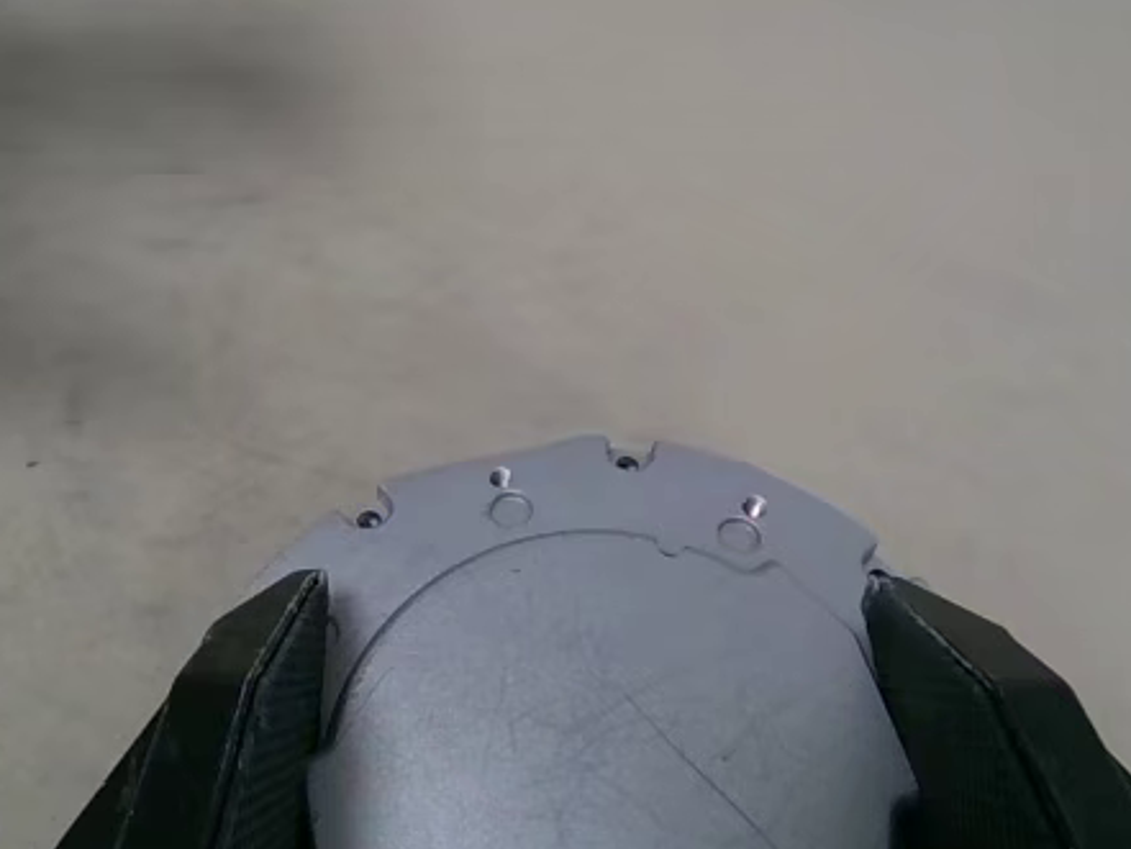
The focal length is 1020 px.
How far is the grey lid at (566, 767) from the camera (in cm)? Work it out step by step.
Actual span ≈ 5.2 cm
Opposite edges: (313, 808), (883, 717)
Apparent span = sqrt((883 - 313)^2 + (808 - 717)^2) = 577 px
Distance from the camera = focal length * actual span / apparent span = 1020 * 5.2 / 577 = 9.2 cm
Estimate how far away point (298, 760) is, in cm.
8.8
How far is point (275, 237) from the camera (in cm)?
16.7
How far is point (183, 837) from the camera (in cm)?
6.7
